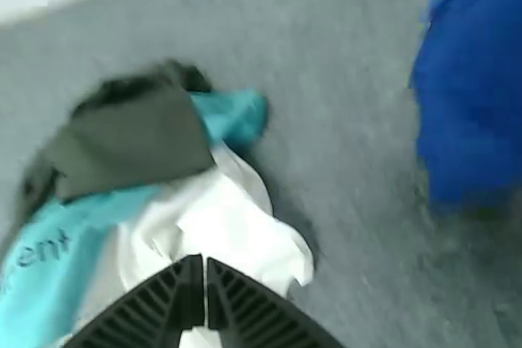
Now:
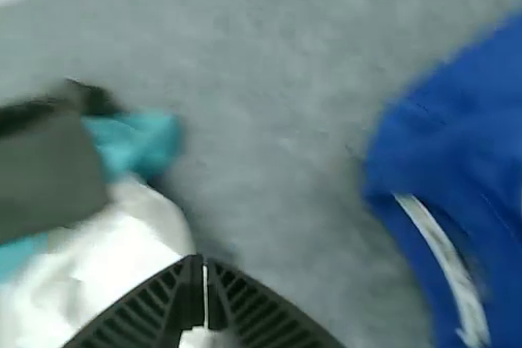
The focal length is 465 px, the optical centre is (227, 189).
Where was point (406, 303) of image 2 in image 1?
[466, 274]
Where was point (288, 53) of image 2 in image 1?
[373, 47]
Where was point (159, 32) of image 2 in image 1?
[254, 23]
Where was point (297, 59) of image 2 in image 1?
[380, 53]
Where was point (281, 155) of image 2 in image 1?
[359, 138]
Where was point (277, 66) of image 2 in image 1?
[361, 59]
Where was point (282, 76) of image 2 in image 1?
[365, 68]
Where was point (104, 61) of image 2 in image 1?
[204, 47]
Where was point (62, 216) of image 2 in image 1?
[173, 172]
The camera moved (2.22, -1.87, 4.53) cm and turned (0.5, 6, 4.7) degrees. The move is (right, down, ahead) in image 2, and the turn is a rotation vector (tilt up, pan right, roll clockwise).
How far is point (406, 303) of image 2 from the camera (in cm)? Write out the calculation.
Same point in image 1: (466, 274)
Lens distortion: small
Corrected for the turn = (466, 274) rotated by (-0.5, -6, -4.7) degrees = (414, 257)
Disparity in y = 257 − 303 = -46 px
Pixels from centre = 257 − 189 = 68 px
Depth = (focal length × move down − pixels from centre × move ahead) ÷ disparity = (465 × (-1.87) − 68 × 4.53) ÷ (-46) = (-869.55 − 308.04) ÷ (-46) = -1177.59 ÷ (-46) = 25.6 cm
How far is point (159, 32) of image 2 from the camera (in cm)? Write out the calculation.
Same point in image 1: (254, 23)
Lens distortion: small
Corrected for the turn = (254, 23) rotated by (-0.5, -6, -4.7) degrees = (192, 28)
Disparity in x = 192 − 159 = 33 px
Pixels from centre = 192 − 227 = -35 px
Depth = (focal length × move right − pixels from centre × move ahead) ÷ disparity = (465 × 2.22 − (-35) × 4.53) ÷ 33 = (1032.3 − (-158.55)) ÷ 33 = 1190.85 ÷ 33 = 36.1 cm
